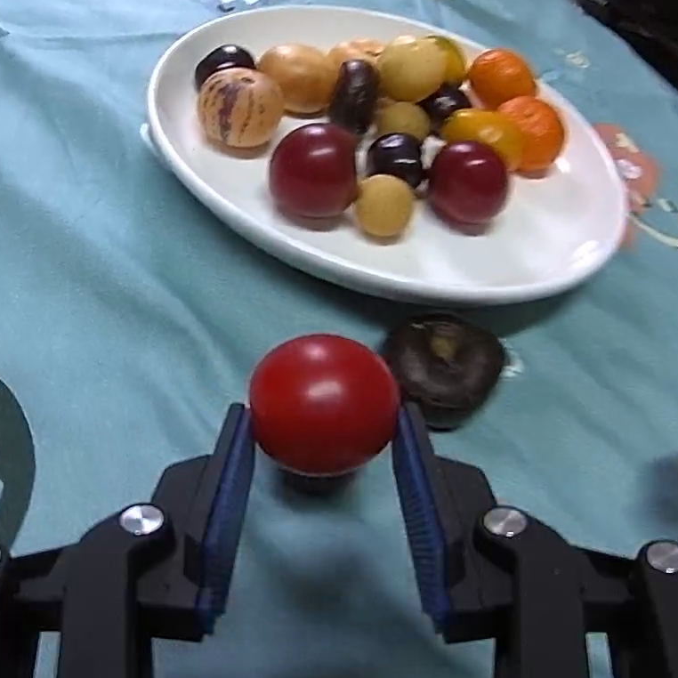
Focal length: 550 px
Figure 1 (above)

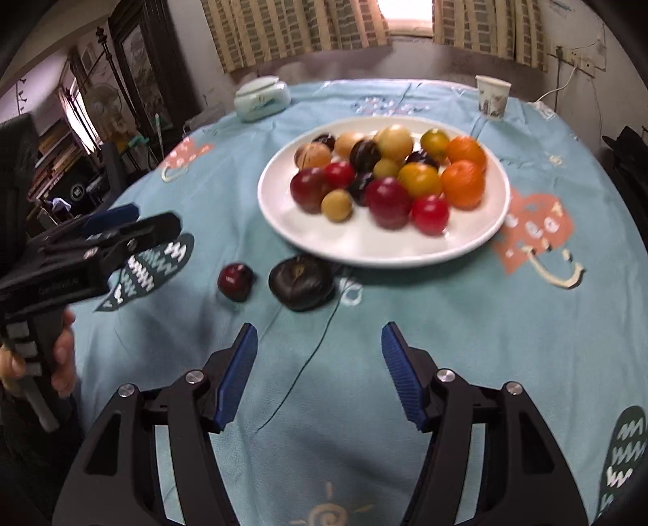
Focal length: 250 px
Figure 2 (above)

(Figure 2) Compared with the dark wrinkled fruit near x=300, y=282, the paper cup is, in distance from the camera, farther.
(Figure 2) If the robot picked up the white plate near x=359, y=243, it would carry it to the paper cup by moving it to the right in the frame.
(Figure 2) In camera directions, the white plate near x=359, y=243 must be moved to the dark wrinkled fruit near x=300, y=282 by 5 centimeters left, 3 centimeters down and 3 centimeters back.
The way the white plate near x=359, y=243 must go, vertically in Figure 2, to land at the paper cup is up.
